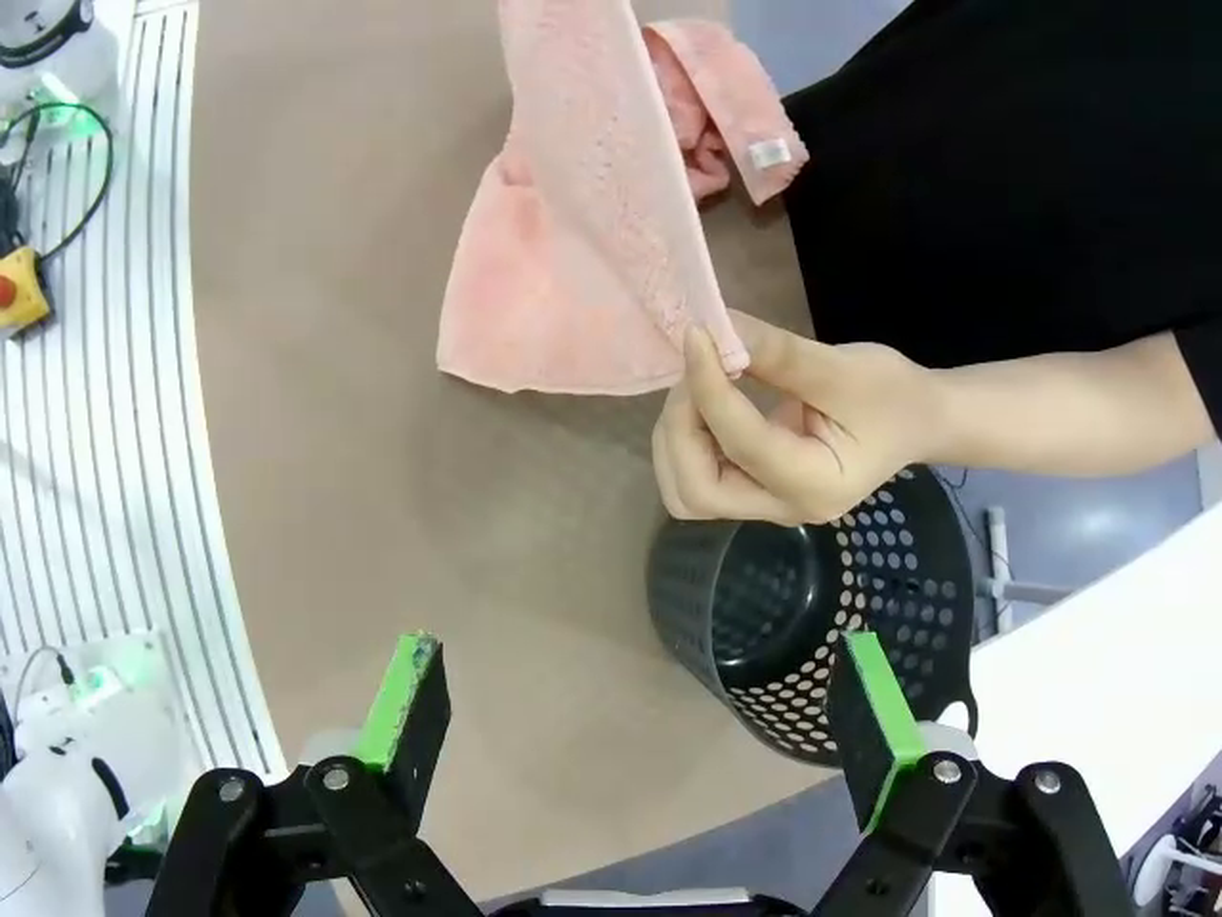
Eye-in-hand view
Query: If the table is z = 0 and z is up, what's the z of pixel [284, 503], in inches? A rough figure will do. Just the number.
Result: 0
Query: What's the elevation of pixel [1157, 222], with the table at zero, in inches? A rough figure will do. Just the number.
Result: 15
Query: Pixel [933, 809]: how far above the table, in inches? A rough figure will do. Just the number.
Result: 21
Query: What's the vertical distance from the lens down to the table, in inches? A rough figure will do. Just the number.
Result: 24
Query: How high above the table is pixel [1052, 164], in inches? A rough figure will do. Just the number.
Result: 13
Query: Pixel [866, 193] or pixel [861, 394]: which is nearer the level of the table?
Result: pixel [866, 193]
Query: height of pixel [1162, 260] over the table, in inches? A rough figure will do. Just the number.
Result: 15
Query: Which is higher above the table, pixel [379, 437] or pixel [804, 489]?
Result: pixel [804, 489]
